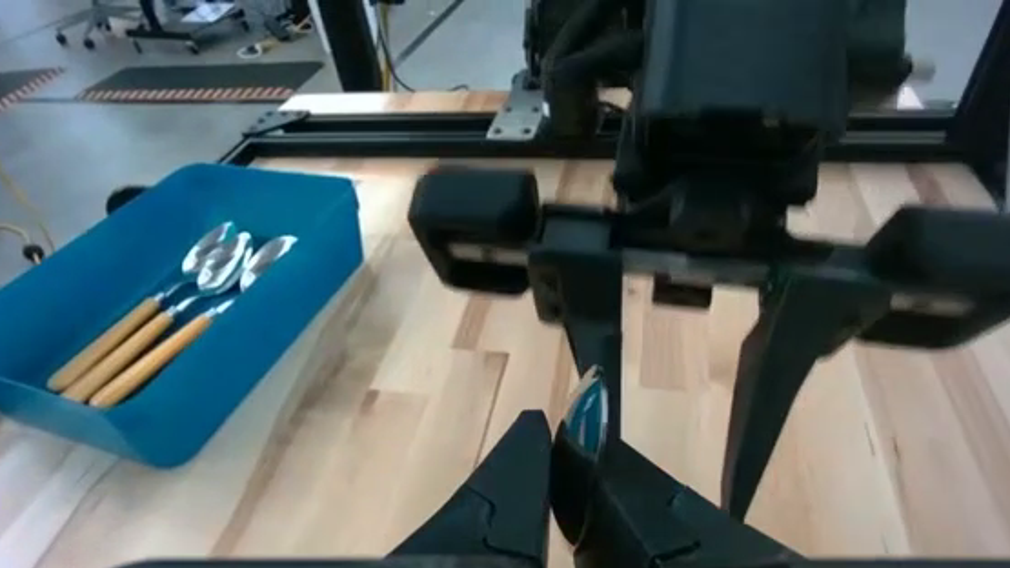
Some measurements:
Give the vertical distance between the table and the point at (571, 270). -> 17.6 centimetres
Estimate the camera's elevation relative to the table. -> 28.9 centimetres
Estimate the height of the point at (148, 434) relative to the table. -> 3.7 centimetres
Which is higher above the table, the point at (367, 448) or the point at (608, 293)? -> the point at (608, 293)
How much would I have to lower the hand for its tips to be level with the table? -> 19.9 centimetres
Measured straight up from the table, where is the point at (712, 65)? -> 23.3 centimetres
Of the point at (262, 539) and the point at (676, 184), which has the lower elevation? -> the point at (262, 539)
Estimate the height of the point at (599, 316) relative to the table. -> 16.3 centimetres
